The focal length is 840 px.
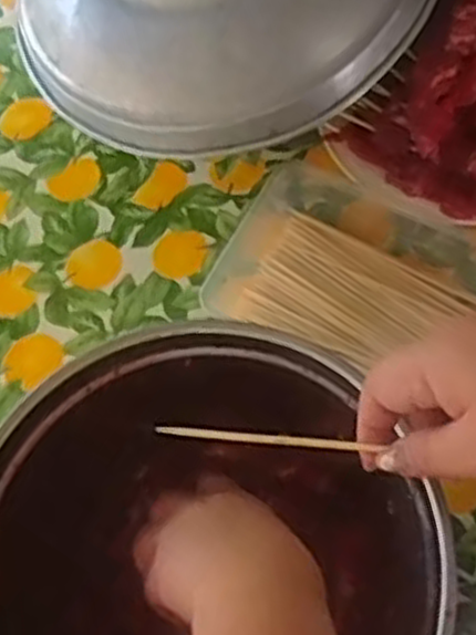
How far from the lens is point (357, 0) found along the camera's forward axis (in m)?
0.613

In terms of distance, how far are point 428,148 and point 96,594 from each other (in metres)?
0.404

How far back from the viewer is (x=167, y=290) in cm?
69.7

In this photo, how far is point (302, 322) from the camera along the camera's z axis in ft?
2.181

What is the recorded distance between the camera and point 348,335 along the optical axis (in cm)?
65.4

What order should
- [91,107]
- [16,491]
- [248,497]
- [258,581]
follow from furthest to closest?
[91,107] → [16,491] → [248,497] → [258,581]

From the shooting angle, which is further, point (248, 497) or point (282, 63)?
point (282, 63)

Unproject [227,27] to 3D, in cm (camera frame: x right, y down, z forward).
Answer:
(-0.8, -21.4, 60.7)

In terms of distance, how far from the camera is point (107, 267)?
2.332 ft

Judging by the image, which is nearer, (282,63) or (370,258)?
(282,63)

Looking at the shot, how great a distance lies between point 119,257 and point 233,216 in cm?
10.3

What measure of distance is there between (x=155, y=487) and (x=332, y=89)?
32.1 centimetres

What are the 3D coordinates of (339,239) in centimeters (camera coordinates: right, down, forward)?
(8.4, -6.5, 68.9)

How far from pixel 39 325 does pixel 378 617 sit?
0.351 metres

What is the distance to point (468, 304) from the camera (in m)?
0.666

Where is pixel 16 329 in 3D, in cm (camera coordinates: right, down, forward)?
(-18.1, 0.8, 69.9)

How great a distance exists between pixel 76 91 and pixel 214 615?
422 mm

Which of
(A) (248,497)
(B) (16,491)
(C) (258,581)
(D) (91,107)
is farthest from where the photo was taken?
(D) (91,107)

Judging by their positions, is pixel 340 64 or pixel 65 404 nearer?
pixel 65 404

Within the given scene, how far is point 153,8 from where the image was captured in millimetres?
618

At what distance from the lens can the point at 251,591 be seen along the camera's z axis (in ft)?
1.363

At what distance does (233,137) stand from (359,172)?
134 mm

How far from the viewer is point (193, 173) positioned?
0.737 metres
